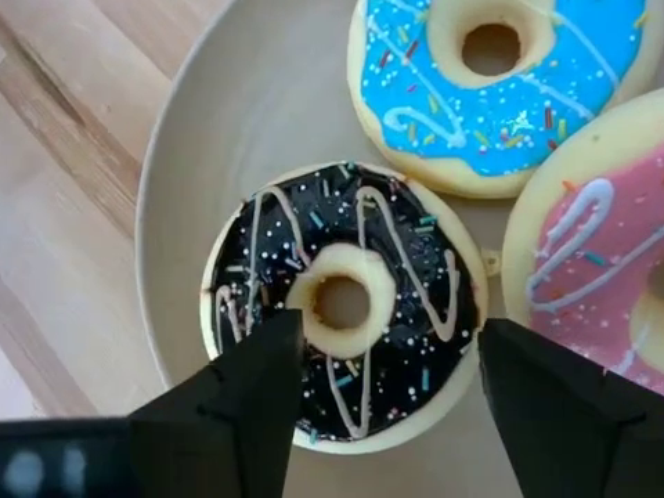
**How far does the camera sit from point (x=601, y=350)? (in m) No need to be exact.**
Approximately 0.10m.

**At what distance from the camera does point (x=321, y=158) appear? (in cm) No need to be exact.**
It's about 15cm away.

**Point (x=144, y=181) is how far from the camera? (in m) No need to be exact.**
Somewhere near 0.15m.

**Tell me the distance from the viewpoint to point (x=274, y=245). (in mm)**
About 125mm.

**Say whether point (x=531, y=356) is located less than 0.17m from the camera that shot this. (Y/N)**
Y

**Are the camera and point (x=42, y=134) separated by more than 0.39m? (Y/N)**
N

